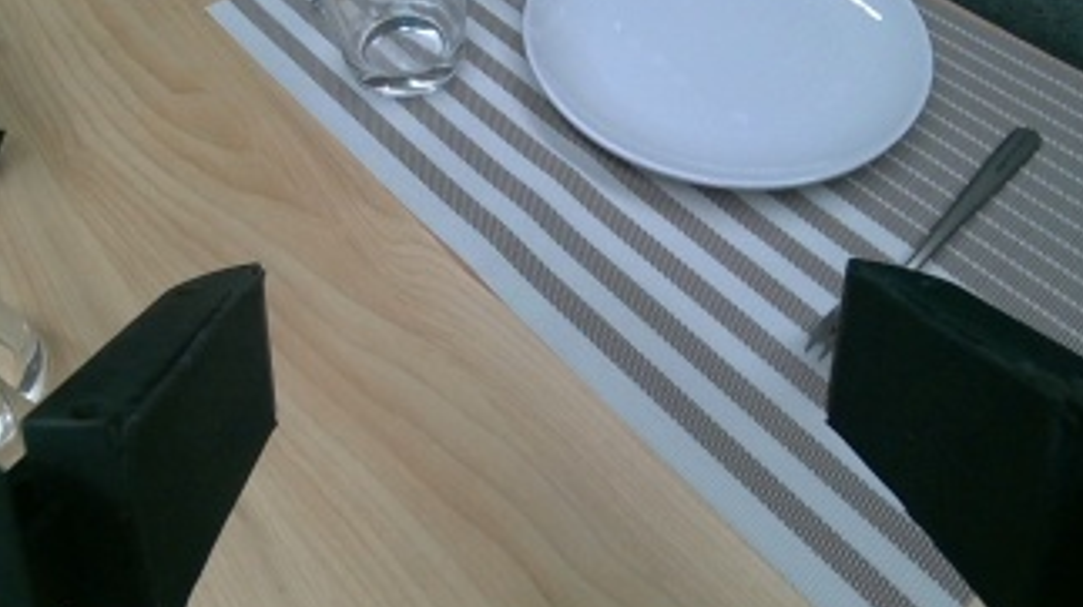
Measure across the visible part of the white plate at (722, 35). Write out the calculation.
Real size ≈ 20.1 cm
Edges: (521, 28), (931, 65)
Size in the image = √((931 − 521)² + (65 − 28)²) = 412 px
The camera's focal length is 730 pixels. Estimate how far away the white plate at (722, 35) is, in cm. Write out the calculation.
Distance = focal length × real size ÷ size in the image = 730 × 20.1 ÷ 412 = 35.6 cm
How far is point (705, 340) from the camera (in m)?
0.299
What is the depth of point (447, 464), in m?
0.276
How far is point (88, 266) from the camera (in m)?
0.328
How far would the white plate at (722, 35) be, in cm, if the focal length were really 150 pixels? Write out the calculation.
Distance = focal length × real size ÷ size in the image = 150 × 20.1 ÷ 412 = 7.3 cm
